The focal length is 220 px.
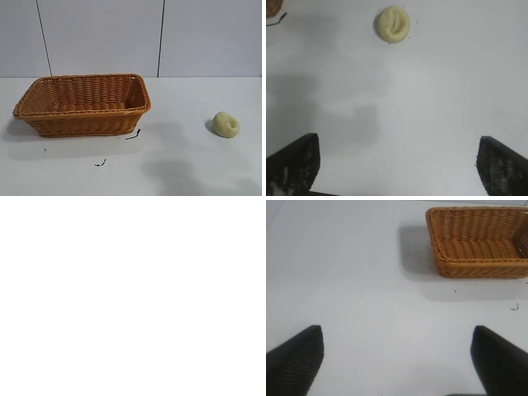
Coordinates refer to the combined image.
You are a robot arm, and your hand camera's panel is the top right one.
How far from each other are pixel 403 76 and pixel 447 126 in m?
0.112

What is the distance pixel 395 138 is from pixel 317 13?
272mm

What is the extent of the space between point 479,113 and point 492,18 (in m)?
0.187

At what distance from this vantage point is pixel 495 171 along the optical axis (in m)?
0.103

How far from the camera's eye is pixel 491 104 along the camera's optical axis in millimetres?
362

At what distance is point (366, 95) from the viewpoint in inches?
14.38

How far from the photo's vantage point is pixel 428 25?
39.9 centimetres

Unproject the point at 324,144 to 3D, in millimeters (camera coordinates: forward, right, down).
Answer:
(344, -112, 73)

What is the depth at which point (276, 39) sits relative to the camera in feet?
1.282

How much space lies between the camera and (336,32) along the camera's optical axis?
396 mm

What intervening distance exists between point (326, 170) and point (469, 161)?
218 mm

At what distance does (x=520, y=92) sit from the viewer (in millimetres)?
369

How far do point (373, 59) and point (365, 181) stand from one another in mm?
200

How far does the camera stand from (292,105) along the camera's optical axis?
36.1 centimetres

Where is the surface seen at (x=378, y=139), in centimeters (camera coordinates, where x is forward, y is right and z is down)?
(34.6, -3.0, 6.5)

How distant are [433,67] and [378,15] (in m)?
0.142

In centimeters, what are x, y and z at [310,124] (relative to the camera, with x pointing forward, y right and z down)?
(35.3, -13.8, 4.2)

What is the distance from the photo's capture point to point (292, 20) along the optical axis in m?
0.401
